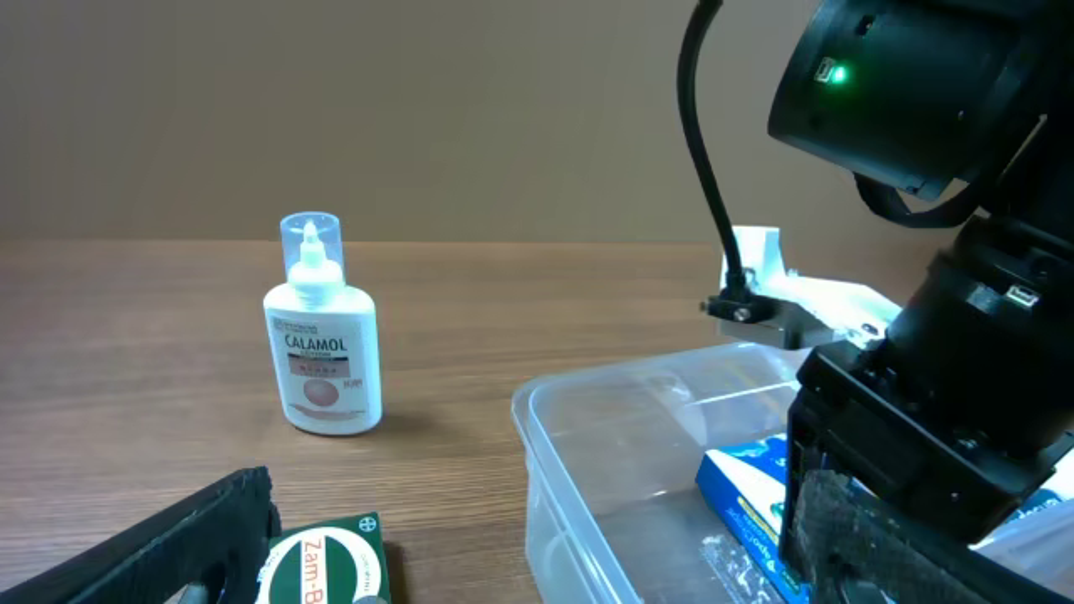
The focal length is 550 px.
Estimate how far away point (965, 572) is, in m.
0.060
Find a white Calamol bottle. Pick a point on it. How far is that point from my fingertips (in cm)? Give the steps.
Where the fingertips would meet: pixel (532, 496), depth ≈ 9.5 cm
White Calamol bottle: pixel (323, 343), depth ≈ 30.4 cm
Forward = object depth - fingertip depth = 30.4 - 9.5 = 20.9 cm
Right of the fingertips ≈ -11.9 cm
Down from the fingertips ≈ -1.2 cm
Total distance = √(forward² + right² + down²) = √(20.9² + (-11.9)² + (-1.2)²) = 24.1 cm
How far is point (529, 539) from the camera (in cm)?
27.2
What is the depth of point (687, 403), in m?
0.305
